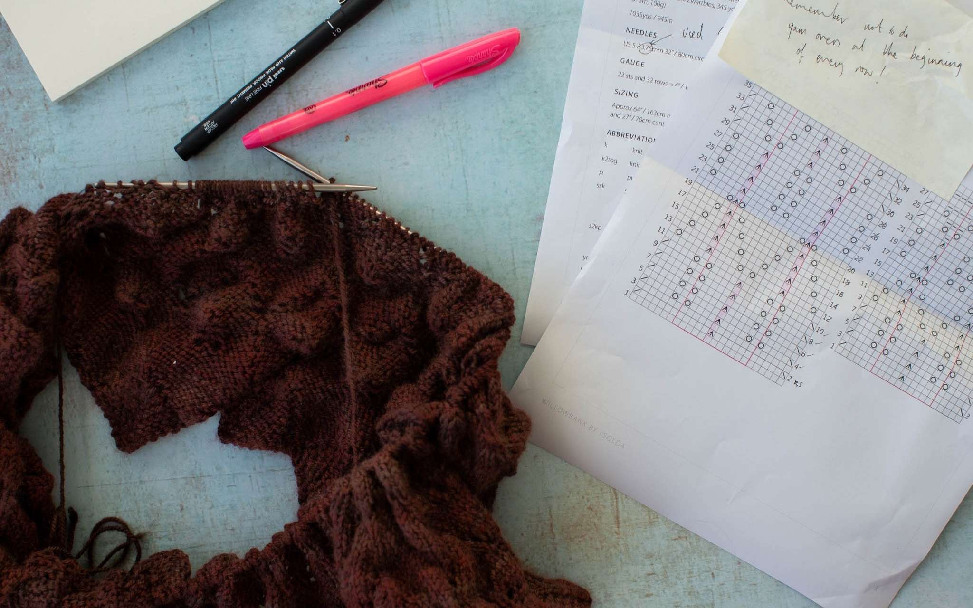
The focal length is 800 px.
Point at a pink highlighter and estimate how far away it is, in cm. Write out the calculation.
Position in the image: (393, 86)
Endpoints: (243, 142), (519, 39)
Size in pixels = sqrt((519 - 243)**2 + (142 - 39)**2) = 295 px
True size ~ 13.7 cm
Depth = focal length * true size / size in pixels = 800 * 13.7 / 295 = 37.2 cm
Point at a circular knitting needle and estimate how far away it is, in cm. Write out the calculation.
Position in the image: (274, 186)
Endpoints: (105, 184), (376, 188)
Size in pixels = sqrt((376 - 105)**2 + (188 - 184)**2) = 271 px
True size ~ 12.1 cm
Depth = focal length * true size / size in pixels = 800 * 12.1 / 271 = 35.7 cm
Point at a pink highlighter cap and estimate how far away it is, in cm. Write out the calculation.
Position in the image: (470, 57)
Endpoints: (423, 75), (519, 38)
Size in pixels = sqrt((519 - 423)**2 + (75 - 38)**2) = 103 px
True size ~ 4.8 cm
Depth = focal length * true size / size in pixels = 800 * 4.8 / 103 = 37.3 cm
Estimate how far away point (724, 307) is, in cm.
37.6
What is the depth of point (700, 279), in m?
0.38
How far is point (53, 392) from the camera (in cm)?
38.2
